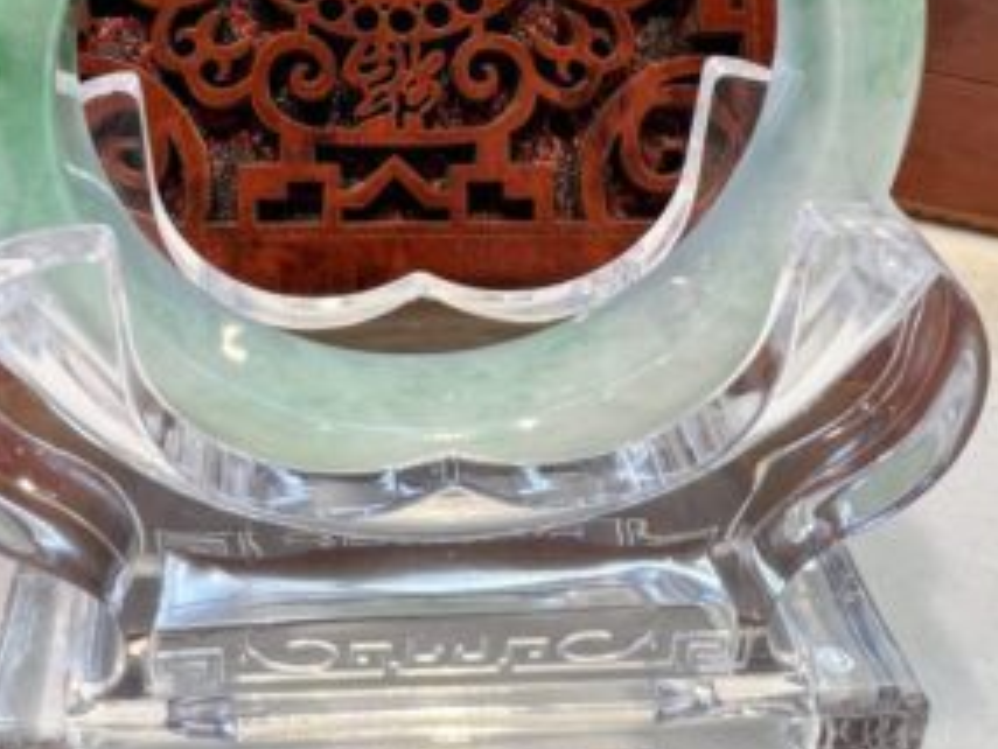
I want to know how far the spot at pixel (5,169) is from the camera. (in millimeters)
176 mm
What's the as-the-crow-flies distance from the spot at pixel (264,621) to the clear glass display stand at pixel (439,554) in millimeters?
16 mm
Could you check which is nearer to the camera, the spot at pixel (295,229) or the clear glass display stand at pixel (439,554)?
The clear glass display stand at pixel (439,554)
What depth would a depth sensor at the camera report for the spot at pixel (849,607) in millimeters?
194 mm
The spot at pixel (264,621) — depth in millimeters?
187 mm
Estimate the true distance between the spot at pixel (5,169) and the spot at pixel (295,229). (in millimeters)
55 mm
